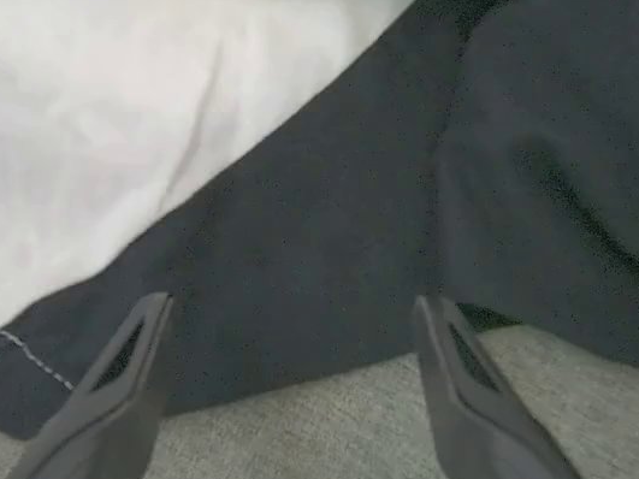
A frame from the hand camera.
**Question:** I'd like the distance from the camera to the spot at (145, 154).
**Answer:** approx. 5.2 inches

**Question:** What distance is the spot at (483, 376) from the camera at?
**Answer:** approx. 3.6 inches

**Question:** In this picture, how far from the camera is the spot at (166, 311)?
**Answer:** approx. 3.9 inches

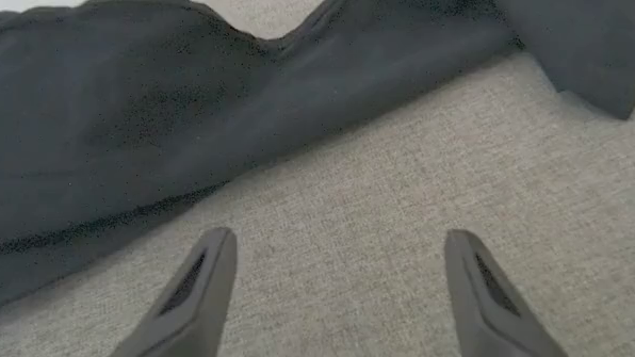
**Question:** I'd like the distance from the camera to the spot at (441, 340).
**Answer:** approx. 5.4 inches

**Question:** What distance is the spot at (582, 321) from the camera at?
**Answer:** approx. 5.1 inches

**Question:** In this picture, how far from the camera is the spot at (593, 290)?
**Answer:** approx. 5.3 inches

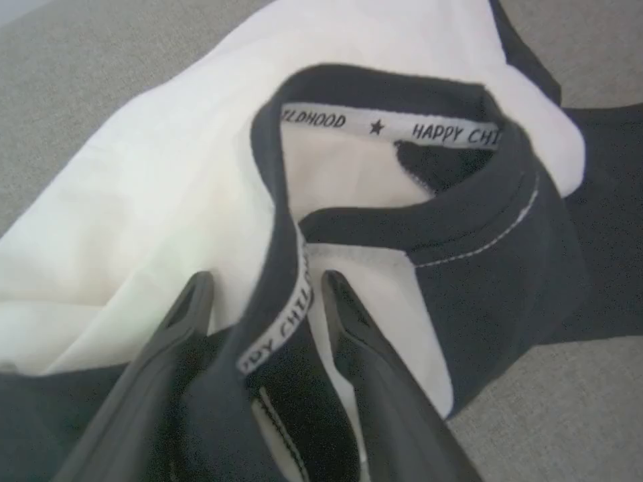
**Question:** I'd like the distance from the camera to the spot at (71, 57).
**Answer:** approx. 7.8 inches

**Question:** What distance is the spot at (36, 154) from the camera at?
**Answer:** approx. 6.6 inches

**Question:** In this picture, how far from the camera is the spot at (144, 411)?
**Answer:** approx. 2.3 inches

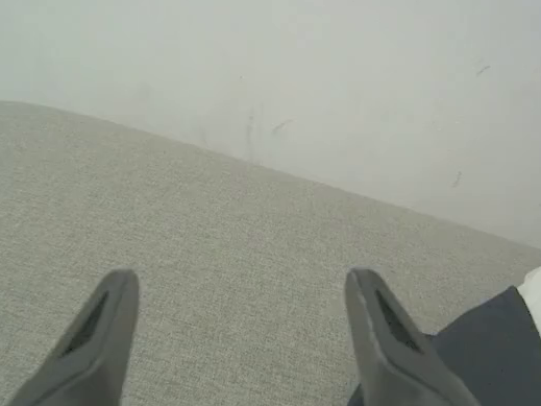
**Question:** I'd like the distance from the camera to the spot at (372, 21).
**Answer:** approx. 21.0 inches

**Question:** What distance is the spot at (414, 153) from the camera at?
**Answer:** approx. 23.6 inches

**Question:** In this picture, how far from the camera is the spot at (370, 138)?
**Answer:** approx. 23.5 inches

